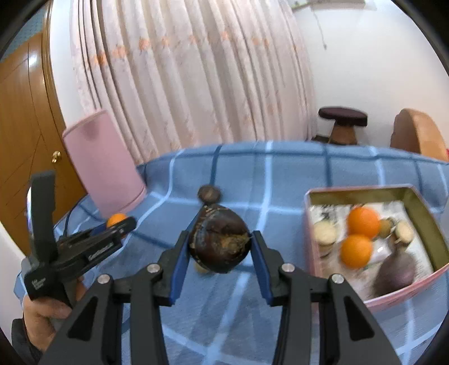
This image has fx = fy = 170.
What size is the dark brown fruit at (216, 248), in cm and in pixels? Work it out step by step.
True size: about 4.0 cm
Opposite edges: (208, 269), (233, 211)
Apparent size = sqrt((233 - 208)^2 + (269 - 211)^2) = 63 px
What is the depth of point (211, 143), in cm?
122.2
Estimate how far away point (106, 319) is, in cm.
4.1
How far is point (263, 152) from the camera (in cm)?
29.5
